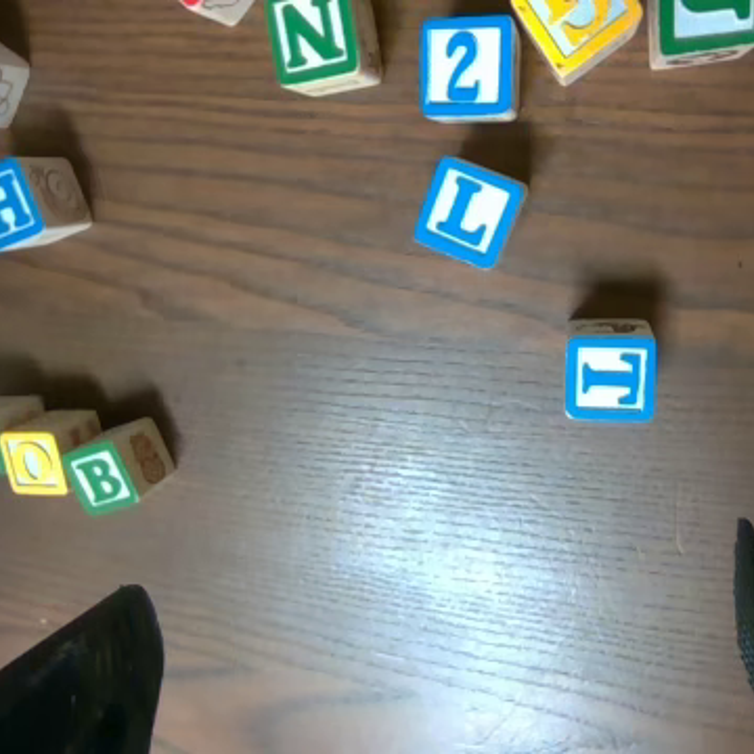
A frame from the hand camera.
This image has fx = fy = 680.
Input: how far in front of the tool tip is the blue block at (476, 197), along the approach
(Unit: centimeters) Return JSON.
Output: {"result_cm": 16.0}
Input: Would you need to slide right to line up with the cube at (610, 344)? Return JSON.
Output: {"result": true}
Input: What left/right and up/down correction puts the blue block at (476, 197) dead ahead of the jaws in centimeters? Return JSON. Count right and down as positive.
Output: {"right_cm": 1.6, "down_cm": -3.0}
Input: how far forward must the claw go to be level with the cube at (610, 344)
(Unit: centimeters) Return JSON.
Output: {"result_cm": 14.4}
